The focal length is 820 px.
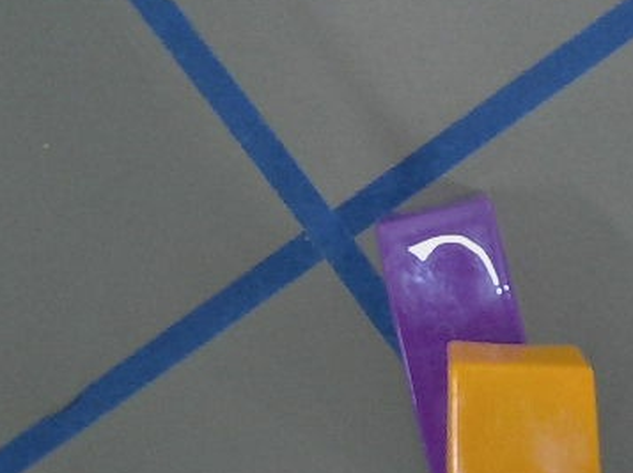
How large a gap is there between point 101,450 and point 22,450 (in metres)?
0.025

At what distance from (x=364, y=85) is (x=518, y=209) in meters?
0.055

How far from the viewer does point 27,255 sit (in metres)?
0.250

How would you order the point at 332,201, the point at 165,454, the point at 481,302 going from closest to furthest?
the point at 481,302 < the point at 332,201 < the point at 165,454

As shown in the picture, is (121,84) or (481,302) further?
(121,84)

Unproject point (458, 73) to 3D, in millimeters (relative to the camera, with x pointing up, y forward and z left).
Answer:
(45, 222, -39)

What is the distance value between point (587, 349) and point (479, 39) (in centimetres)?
9.2

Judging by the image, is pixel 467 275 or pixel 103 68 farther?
pixel 103 68

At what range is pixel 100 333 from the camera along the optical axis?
9.85 inches

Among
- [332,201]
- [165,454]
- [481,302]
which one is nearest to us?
[481,302]

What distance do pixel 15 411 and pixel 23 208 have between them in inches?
2.44

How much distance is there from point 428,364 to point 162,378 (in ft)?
0.271

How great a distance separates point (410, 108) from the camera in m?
0.225

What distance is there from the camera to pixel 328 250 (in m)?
0.235

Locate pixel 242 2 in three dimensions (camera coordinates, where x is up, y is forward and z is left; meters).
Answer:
(0.065, 0.228, 0.021)

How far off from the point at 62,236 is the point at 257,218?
0.191 feet

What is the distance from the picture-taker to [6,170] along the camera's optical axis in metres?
0.247

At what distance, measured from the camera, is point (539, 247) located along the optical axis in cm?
22.6

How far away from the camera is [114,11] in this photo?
0.768 ft

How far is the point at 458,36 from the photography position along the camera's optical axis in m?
0.220

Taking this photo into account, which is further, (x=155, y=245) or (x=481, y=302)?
(x=155, y=245)

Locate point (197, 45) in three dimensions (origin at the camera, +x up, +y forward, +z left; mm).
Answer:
(54, 232, 33)

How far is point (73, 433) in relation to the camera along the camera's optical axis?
0.257m
